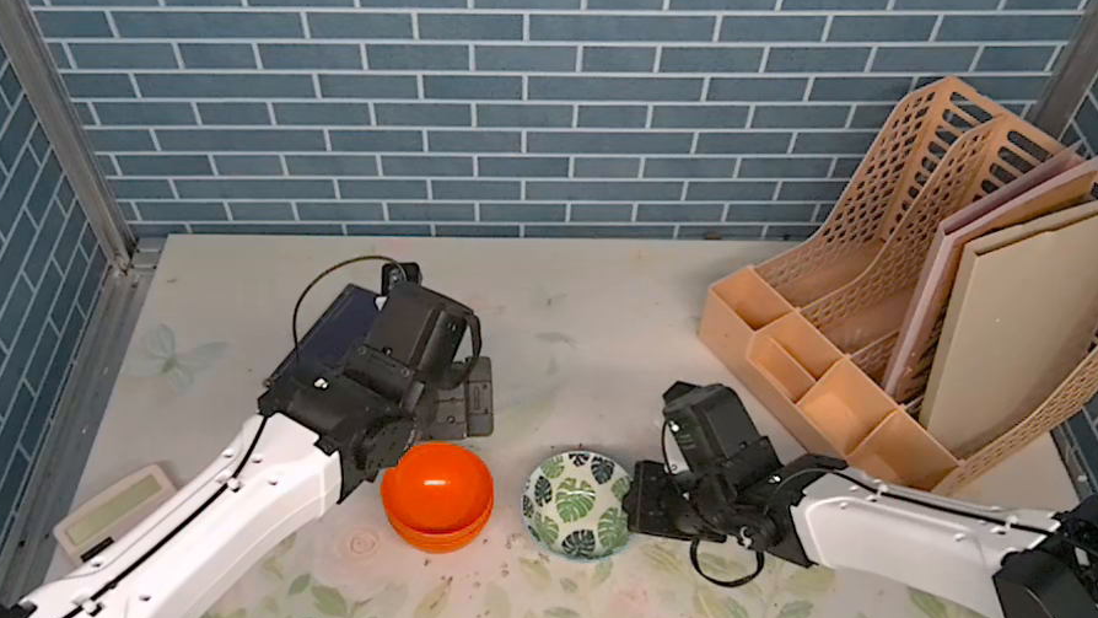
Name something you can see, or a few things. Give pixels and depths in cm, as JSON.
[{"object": "pink folder behind", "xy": [910, 364], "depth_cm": 94.0}, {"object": "beige folder front", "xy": [1029, 300], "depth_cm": 96.5}]
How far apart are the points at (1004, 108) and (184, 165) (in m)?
0.986
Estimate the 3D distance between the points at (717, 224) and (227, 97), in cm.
66.3
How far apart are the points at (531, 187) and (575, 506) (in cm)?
44.7
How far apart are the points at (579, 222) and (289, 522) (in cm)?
78.5
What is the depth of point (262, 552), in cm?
52.5
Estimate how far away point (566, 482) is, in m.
0.963
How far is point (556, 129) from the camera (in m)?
1.125
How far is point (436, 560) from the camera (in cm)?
94.0
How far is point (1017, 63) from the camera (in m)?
1.064
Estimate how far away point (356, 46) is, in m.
1.039
